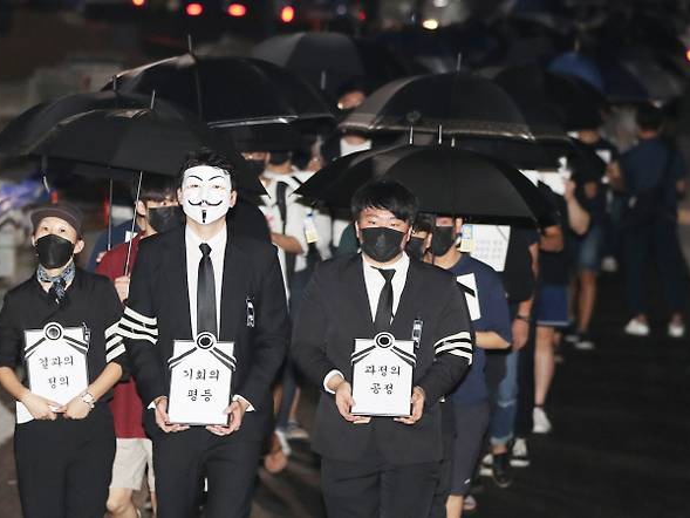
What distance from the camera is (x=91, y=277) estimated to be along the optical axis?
10454 millimetres

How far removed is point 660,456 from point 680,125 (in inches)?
1721

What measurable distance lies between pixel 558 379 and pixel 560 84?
281cm

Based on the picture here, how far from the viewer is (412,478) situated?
1001 cm

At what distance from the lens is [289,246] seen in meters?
14.9

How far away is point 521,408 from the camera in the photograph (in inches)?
614

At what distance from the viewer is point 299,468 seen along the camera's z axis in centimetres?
1536

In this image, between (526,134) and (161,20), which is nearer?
(526,134)

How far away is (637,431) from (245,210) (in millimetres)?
6015

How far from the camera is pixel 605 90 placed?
25826 millimetres

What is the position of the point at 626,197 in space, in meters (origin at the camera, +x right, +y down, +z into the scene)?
(2.70, -0.59, 23.78)

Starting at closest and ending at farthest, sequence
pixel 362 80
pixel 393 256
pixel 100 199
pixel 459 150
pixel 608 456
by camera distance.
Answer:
pixel 393 256 → pixel 459 150 → pixel 608 456 → pixel 362 80 → pixel 100 199

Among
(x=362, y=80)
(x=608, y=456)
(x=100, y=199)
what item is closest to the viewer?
(x=608, y=456)

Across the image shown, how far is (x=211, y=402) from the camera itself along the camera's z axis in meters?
9.65

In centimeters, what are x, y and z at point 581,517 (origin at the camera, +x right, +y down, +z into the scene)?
(135, 147, 1411)

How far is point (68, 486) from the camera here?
10.3m

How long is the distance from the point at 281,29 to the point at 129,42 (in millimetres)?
11056

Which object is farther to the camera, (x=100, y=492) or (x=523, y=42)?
(x=523, y=42)

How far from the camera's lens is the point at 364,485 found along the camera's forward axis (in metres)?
10.0

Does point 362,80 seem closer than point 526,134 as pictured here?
No

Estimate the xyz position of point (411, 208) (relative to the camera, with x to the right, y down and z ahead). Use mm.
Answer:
(269, -205, 9972)

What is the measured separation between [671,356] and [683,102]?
4113 cm

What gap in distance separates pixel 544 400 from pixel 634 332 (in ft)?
18.6
